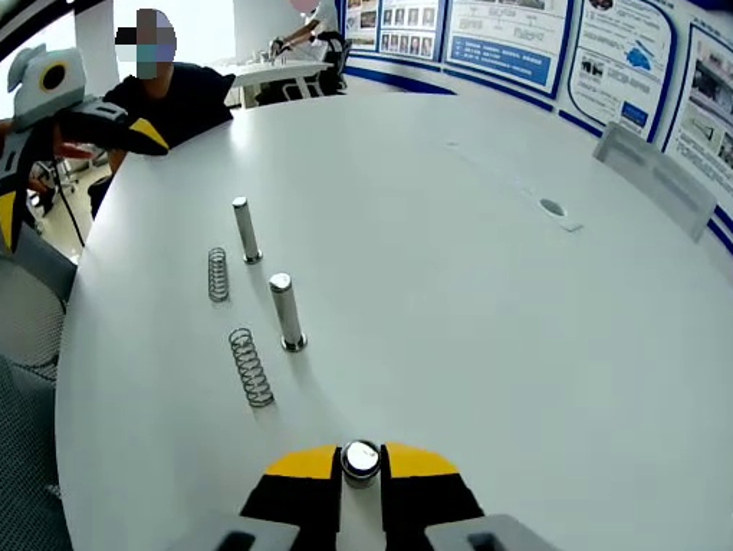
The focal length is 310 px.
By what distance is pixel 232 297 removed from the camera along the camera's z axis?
0.713ft

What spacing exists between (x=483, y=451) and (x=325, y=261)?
7.29 inches

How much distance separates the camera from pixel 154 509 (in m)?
0.099

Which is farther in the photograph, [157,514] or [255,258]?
[255,258]

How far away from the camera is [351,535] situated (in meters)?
0.109

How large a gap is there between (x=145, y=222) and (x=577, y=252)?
0.513m

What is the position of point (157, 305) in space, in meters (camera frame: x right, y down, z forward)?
(-0.171, 0.021, 0.206)

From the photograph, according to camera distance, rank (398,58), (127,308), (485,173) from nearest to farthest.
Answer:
(127,308)
(485,173)
(398,58)

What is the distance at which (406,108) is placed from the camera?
684mm

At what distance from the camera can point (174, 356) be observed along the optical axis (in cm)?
17.6

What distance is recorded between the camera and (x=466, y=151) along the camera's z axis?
475 millimetres

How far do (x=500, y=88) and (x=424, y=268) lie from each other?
2.475 metres

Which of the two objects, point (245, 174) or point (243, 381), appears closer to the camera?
point (243, 381)

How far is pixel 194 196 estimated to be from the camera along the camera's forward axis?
33.1 centimetres

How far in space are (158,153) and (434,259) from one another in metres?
0.262

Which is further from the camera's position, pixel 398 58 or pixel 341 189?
pixel 398 58

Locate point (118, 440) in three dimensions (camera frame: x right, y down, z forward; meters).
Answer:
(-0.161, 0.102, 0.124)

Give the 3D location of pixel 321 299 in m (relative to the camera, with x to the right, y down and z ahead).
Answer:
(-0.033, 0.018, 0.220)

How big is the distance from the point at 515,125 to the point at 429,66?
2.412m

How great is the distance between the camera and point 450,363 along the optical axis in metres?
0.187

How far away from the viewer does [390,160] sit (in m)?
0.413

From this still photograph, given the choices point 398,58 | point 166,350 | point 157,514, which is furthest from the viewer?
point 398,58

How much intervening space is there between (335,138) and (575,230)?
392mm
